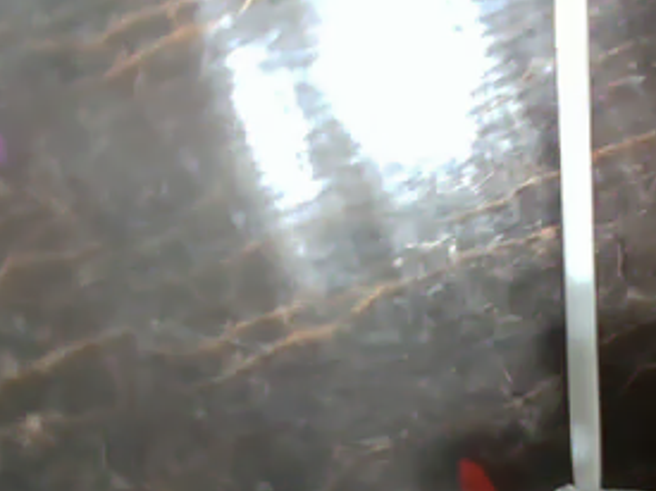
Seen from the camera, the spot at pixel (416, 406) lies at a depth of 19.7 in.
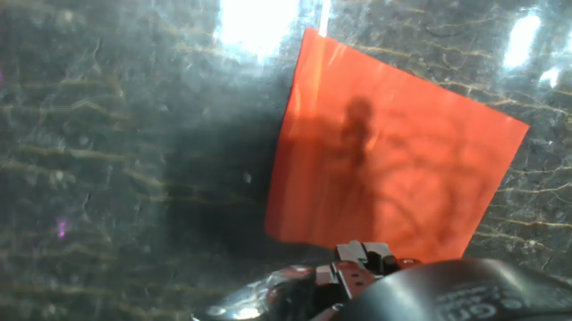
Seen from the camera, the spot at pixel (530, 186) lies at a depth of 17.7 in.
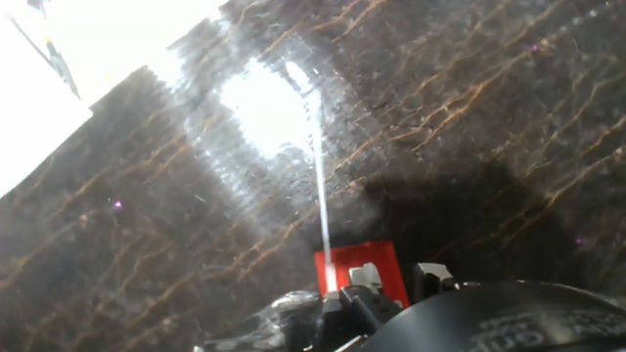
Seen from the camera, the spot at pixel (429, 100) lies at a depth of 19.1 in.
